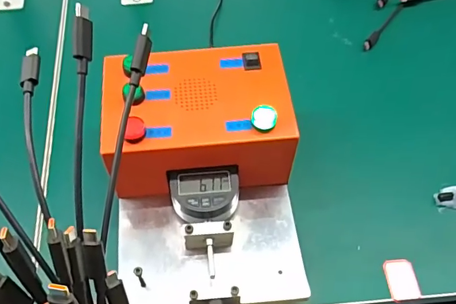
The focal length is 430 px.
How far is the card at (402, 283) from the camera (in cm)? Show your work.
Edges: (395, 259), (408, 300)
Real size ~ 3.6 cm
Size in the image = sqrt((408 - 395)**2 + (300 - 259)**2) = 43 px
Depth = focal length * real size / size in the image = 430 * 3.6 / 43 = 36.0 cm
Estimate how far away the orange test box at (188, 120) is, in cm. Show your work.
Edges: (99, 128), (298, 128)
Real size ~ 17.0 cm
Size in the image = 298 - 99 = 199 px
Depth = focal length * real size / size in the image = 430 * 17.0 / 199 = 36.7 cm
